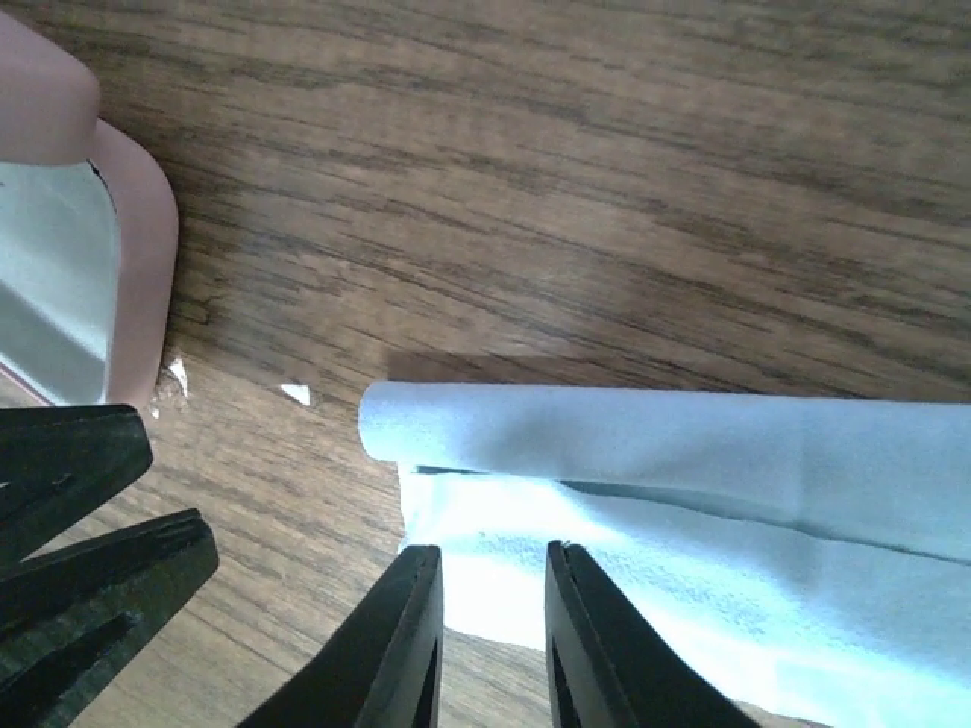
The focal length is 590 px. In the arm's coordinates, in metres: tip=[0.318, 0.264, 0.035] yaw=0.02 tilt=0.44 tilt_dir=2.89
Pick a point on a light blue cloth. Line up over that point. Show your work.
Light blue cloth: at (681, 457)
Going straight down, the gripper lands at: (529, 523)
Gap right in the picture ≈ 0.025 m
Gap up in the picture ≈ 0.020 m
Picture right, in the arm's axes = (cos(yaw), sin(yaw)) = (cos(0.02), sin(0.02)) = (1.000, 0.020)
Picture up, in the arm's axes = (-sin(yaw), cos(yaw)) = (-0.020, 1.000)
Move = gap right · picture right + gap up · picture up = 0.025 · (1.000, 0.020) + 0.020 · (-0.020, 1.000) = (0.025, 0.021) m
Goal = tip + move = (0.318, 0.264) + (0.025, 0.021) = (0.343, 0.285) m
Distance to move = √(0.025² + 0.021²) = 0.033 m
Already lined up (within 0.02 m)? 0.033 ≥ 0.02, so no
